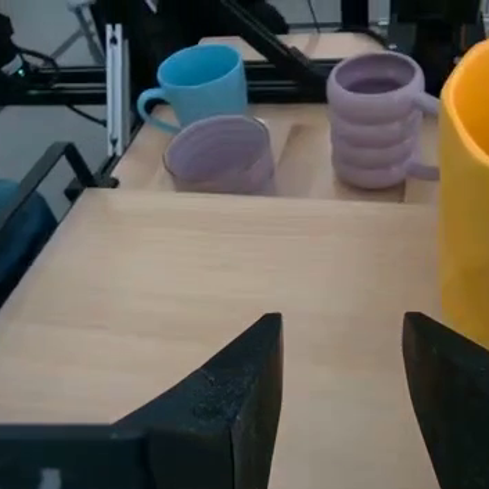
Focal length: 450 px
Toward the lavender coffee mug at [381, 101]: must the handle at [153, 94] shift left or right in the frame? Answer in JSON.
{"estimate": "right"}
In the direction the gripper is pointing, would moving 0.5 m leave the fingertips short of the lavender coffee mug at [381, 101]? Answer in JSON.
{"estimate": false}
gripper goes 0.94 m forward, fingertips short of the handle at [153, 94]? Answer in JSON.
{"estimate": false}
